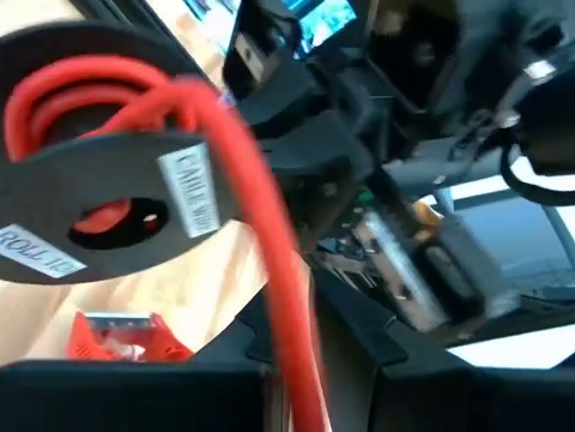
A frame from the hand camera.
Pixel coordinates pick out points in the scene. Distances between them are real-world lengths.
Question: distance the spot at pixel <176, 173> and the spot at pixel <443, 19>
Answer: 10.0 centimeters

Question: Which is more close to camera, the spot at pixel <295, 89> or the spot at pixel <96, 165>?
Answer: the spot at pixel <96, 165>

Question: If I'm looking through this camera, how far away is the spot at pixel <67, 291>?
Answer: 23.5 centimeters

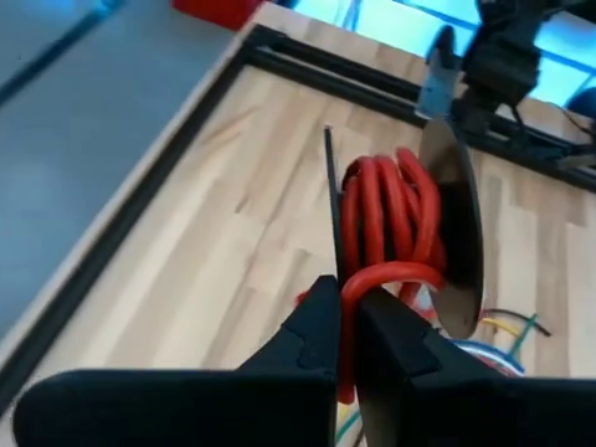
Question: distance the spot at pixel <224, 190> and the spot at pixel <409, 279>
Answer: 43.9 centimeters

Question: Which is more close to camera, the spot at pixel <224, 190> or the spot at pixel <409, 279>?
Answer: the spot at pixel <409, 279>

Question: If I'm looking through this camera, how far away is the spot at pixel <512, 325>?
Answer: 47.3 centimeters

